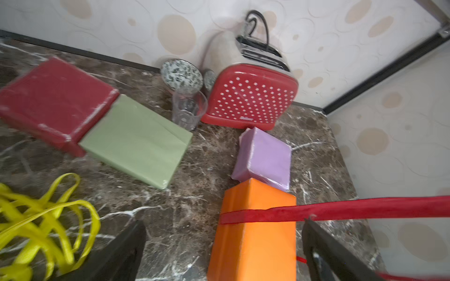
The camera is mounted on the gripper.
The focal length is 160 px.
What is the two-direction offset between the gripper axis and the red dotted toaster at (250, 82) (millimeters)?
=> Right 67 millimeters / up 34 millimeters
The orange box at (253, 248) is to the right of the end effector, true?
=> Yes
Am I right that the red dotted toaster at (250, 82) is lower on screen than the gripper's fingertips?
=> No
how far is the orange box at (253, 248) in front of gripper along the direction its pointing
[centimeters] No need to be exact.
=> 9 centimeters
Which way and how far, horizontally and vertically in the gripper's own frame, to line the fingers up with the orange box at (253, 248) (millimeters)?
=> Right 50 millimeters / down 172 millimeters
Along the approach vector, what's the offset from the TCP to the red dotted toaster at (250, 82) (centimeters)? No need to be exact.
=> 33 centimeters
